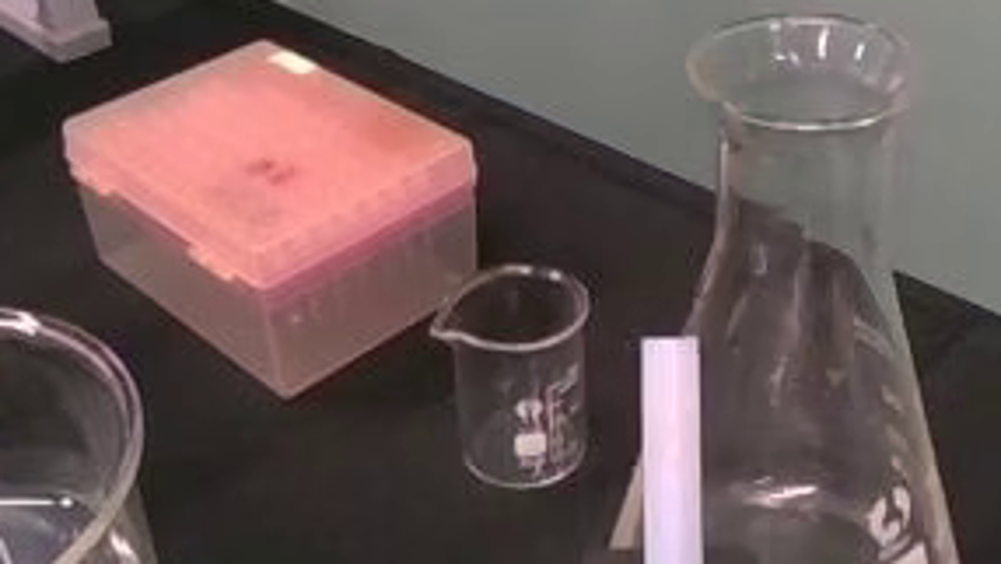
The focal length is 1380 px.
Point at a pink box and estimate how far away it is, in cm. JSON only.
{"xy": [288, 211], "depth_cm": 40.8}
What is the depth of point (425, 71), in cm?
59.4
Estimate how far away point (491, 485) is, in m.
0.381
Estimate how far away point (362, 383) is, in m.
0.421
